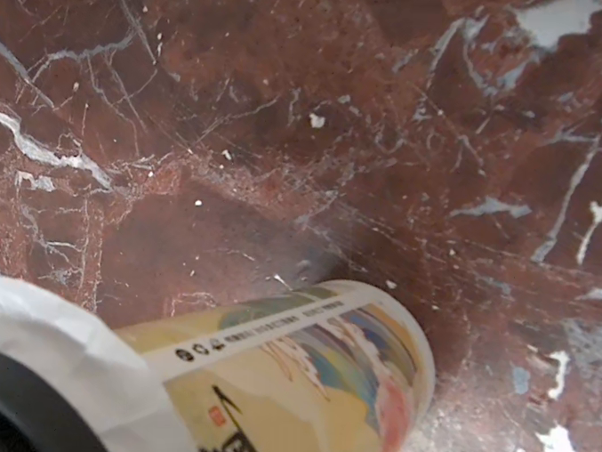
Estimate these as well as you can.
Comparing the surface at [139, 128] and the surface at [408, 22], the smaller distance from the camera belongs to the surface at [408, 22].
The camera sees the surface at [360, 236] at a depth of two hundred fifty-two millimetres.
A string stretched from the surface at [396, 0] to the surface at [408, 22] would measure nine millimetres.
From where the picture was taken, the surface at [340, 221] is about two hundred fifty-four millimetres away.
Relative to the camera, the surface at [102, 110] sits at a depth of three hundred two millimetres.
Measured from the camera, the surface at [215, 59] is two hundred seventy millimetres away.
